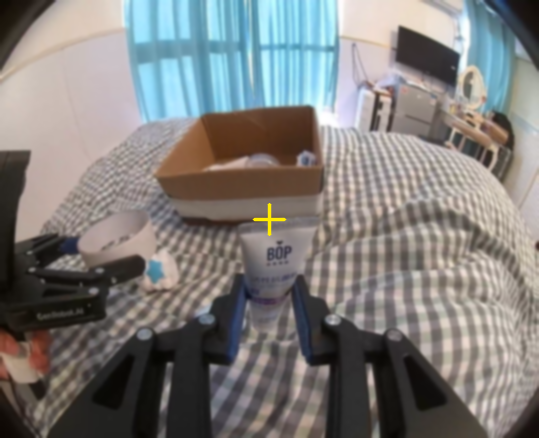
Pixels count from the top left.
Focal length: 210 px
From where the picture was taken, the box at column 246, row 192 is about 25 centimeters away.
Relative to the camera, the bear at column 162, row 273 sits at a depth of 23 centimeters.
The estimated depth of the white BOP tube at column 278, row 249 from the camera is 9 centimeters.
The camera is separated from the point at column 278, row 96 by 204 centimeters.
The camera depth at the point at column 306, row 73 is 178 centimeters.
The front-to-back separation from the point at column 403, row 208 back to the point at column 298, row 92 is 173 centimeters.
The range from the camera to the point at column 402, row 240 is 20 centimeters.
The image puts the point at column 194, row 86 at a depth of 111 centimeters.
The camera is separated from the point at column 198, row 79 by 111 centimeters.
